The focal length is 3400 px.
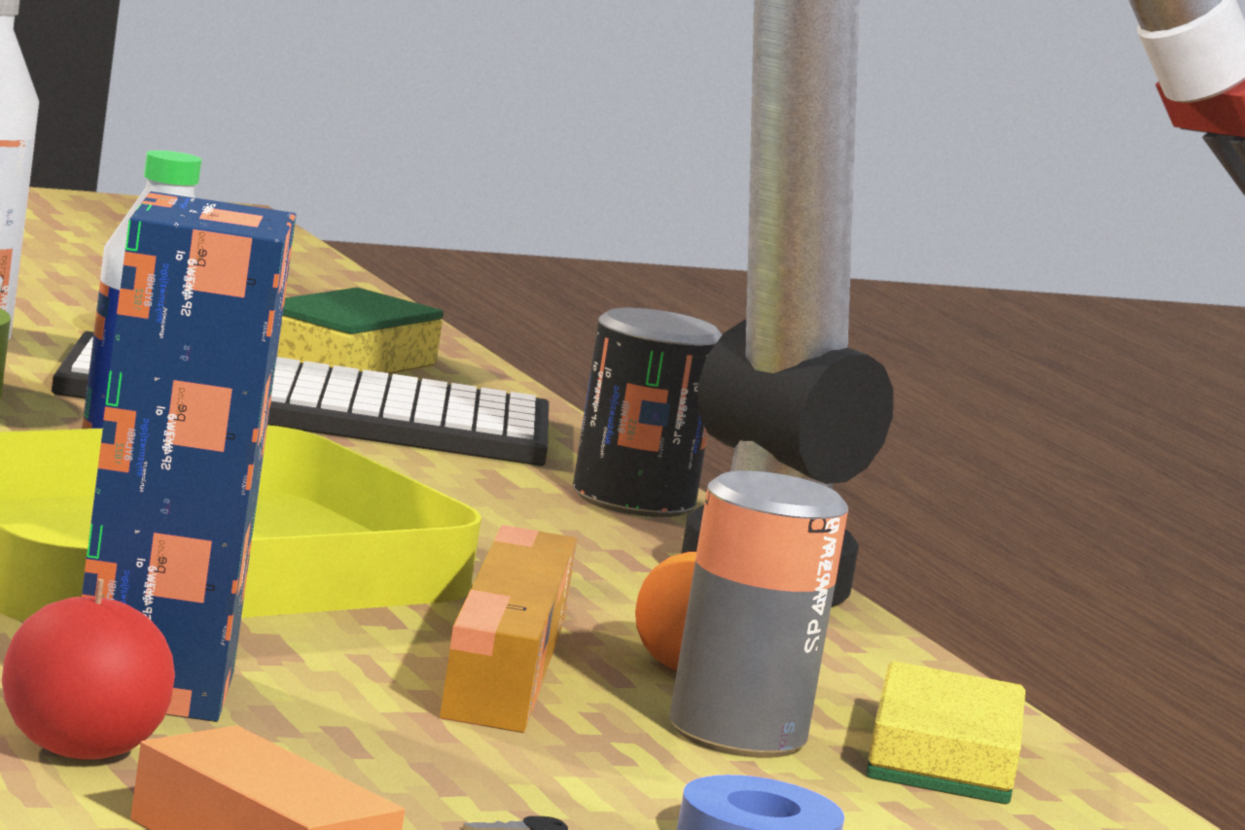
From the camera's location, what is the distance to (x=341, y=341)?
2200 mm

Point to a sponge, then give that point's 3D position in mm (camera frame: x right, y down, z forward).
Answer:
(947, 733), at (150, 147, 1566)

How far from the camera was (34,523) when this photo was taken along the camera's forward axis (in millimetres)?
1762

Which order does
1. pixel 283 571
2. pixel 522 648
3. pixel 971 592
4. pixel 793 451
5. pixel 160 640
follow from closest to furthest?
pixel 160 640, pixel 522 648, pixel 283 571, pixel 793 451, pixel 971 592

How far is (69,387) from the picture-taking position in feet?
6.726

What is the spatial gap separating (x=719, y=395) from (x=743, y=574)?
0.988 feet

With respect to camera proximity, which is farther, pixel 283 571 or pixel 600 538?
pixel 600 538

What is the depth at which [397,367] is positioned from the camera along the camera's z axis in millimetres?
2255

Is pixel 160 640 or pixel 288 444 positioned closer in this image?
pixel 160 640

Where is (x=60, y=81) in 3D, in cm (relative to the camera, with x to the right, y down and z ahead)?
(-57.0, -33.9, 345.4)

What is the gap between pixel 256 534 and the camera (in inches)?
71.19

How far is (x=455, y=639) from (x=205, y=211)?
227mm

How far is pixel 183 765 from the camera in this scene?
1.349 m

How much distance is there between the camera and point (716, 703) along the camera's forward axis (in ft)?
5.155

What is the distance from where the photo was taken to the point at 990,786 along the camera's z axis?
1.567 m

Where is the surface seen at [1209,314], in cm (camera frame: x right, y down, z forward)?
(128.1, -22.0, 742.9)

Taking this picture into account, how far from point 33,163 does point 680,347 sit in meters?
1.645

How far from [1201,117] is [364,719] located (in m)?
0.777
